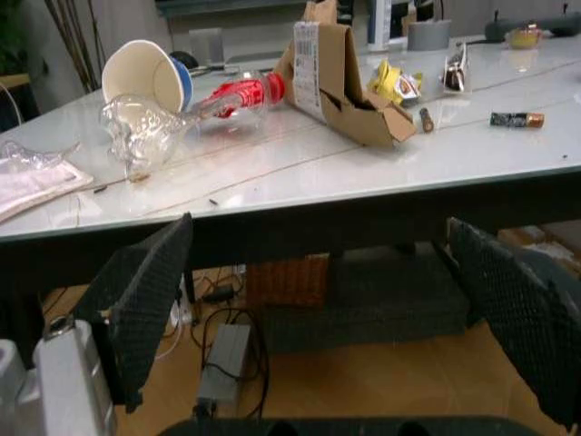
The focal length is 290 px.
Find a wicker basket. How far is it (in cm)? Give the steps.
Position in the image: (291, 282)
Edge pixels: (247, 280), (327, 280)
Size in the image = 327 - 247 = 80 px
Real size ≈ 29.4 cm
Distance from the camera = focal length * real size / size in the image = 290 * 29.4 / 80 = 106.6 cm
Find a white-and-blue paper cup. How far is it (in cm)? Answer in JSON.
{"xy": [140, 68], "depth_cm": 35.2}
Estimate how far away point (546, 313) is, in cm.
8.2
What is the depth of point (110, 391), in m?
0.07
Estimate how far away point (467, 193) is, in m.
0.23
